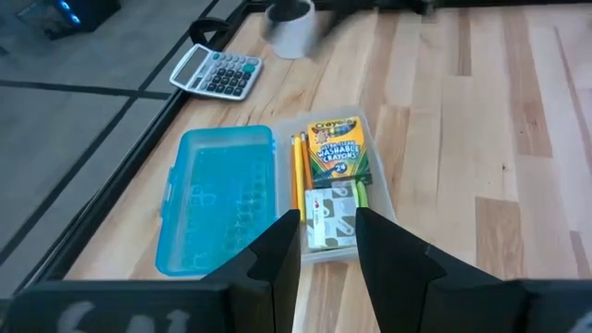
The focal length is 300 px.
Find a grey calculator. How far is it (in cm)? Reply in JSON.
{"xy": [218, 71], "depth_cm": 58.0}
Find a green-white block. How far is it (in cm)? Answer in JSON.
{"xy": [331, 217], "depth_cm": 35.3}
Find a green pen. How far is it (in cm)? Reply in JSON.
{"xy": [362, 193], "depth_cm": 36.5}
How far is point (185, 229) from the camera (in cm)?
40.3
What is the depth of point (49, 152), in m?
2.096
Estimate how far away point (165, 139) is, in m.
0.520
